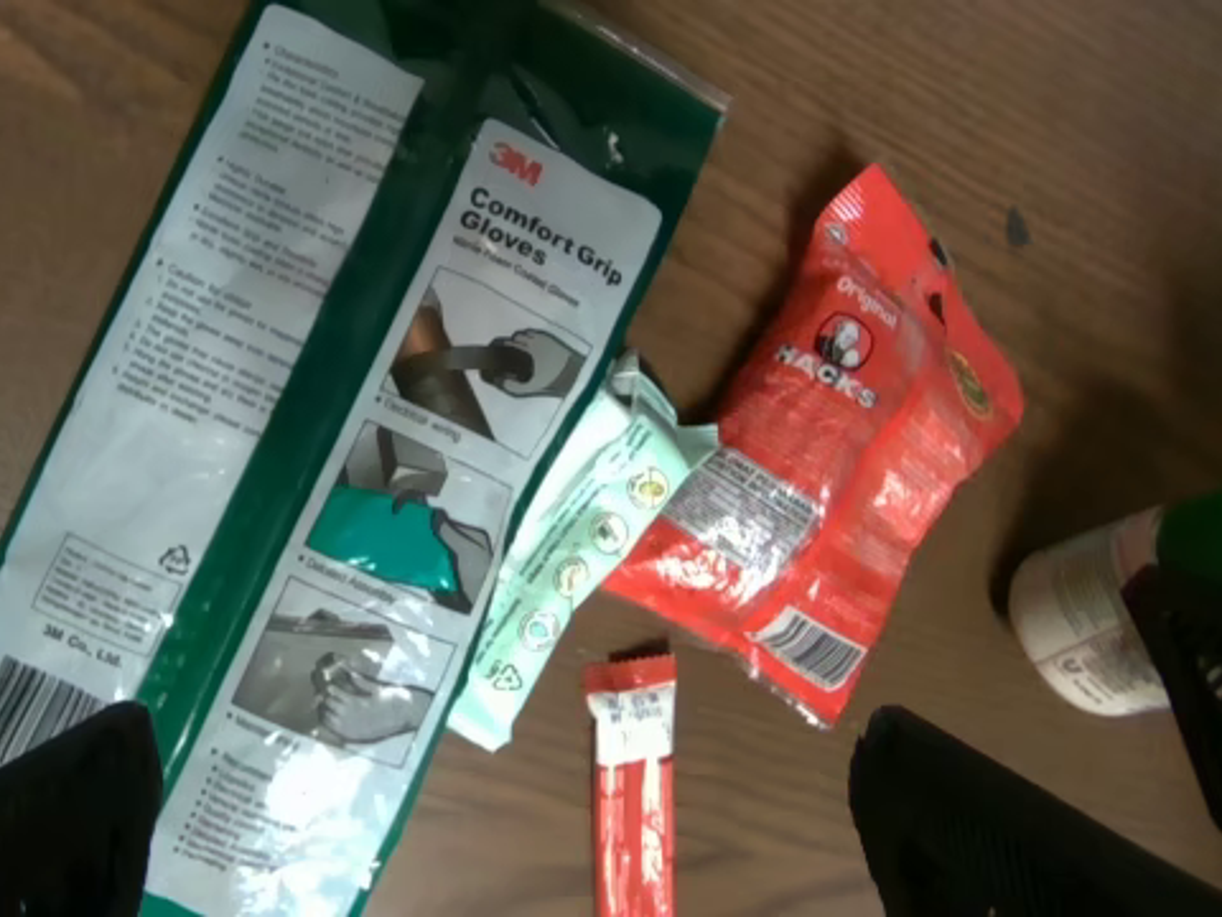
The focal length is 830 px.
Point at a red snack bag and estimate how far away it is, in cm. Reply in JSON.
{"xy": [869, 408], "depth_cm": 26.2}
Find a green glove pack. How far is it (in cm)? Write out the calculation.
Pixel: (406, 243)
Endpoints: (84, 363), (499, 562)
Size in pixels = sqrt((499 - 84)**2 + (562 - 363)**2) = 460 px
Real size ~ 12.8 cm
Depth = focal length * real size / size in pixels = 830 * 12.8 / 460 = 23.1 cm
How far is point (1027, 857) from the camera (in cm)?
6.5
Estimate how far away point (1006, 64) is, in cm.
31.6
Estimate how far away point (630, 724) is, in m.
0.29
